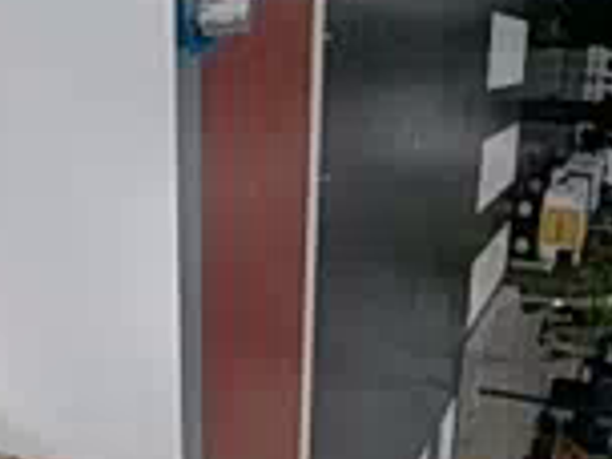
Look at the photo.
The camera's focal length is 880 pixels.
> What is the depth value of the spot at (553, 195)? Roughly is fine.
9.0 metres
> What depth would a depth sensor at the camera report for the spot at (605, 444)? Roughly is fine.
11.8 metres
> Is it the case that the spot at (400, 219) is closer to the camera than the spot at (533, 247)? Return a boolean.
True
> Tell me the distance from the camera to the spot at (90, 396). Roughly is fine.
0.5 metres
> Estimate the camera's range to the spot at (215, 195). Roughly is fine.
2.7 metres
